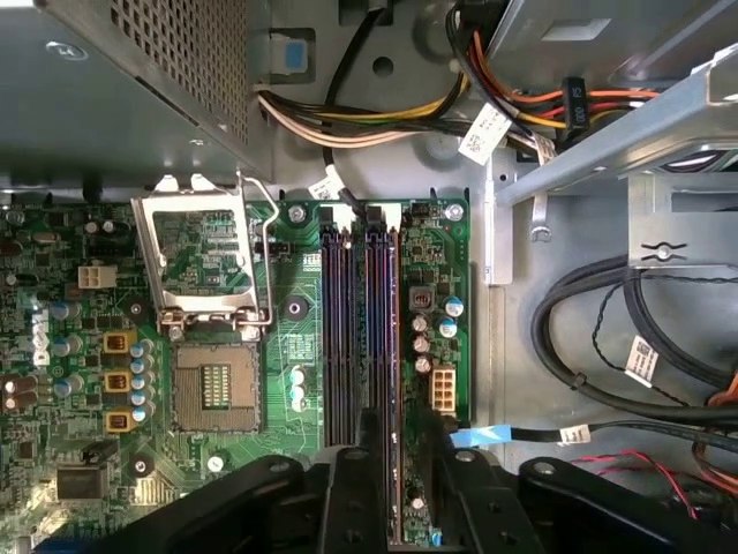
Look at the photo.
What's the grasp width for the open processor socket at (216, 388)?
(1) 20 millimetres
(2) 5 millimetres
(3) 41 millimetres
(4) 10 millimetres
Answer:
(3)
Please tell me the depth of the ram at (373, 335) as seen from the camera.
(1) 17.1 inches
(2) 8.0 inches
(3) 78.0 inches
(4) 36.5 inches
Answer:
(2)
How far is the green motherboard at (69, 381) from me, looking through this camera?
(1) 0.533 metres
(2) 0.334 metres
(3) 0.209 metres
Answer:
(3)
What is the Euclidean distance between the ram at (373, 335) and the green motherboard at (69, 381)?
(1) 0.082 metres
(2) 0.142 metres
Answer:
(2)
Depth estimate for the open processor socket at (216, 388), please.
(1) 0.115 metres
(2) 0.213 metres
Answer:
(2)
